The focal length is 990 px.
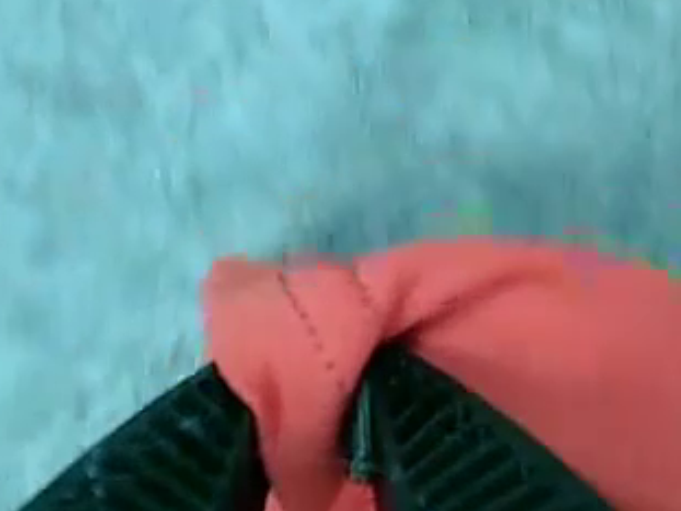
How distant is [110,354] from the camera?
19.2 centimetres

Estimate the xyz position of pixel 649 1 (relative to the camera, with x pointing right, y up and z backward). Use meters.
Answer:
(0.060, 0.049, -0.189)

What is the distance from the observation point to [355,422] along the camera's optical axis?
5.07 inches

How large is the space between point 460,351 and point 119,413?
0.239 feet

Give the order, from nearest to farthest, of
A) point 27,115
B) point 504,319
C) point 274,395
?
point 274,395 < point 504,319 < point 27,115

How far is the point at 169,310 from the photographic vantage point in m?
0.191

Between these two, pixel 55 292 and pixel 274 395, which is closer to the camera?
pixel 274 395

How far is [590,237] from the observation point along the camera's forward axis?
0.193 m

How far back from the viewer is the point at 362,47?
188mm

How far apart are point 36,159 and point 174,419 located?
0.091 meters

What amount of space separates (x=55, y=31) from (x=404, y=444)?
11.5cm

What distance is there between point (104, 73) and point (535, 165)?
0.084 m

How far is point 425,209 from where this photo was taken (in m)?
0.191

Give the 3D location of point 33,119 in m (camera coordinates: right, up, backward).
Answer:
(-0.057, 0.025, -0.187)

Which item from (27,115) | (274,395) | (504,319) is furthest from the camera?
(27,115)

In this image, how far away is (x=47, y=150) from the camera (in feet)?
0.615

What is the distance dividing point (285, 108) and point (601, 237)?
6.6 centimetres

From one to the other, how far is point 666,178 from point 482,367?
63 mm

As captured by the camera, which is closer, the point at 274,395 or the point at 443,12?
the point at 274,395

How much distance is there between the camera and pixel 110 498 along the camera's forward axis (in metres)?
0.100

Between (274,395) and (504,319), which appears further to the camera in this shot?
(504,319)

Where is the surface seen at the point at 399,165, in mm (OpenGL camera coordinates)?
(11, 17, -190)

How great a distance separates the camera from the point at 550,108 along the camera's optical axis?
0.190 meters
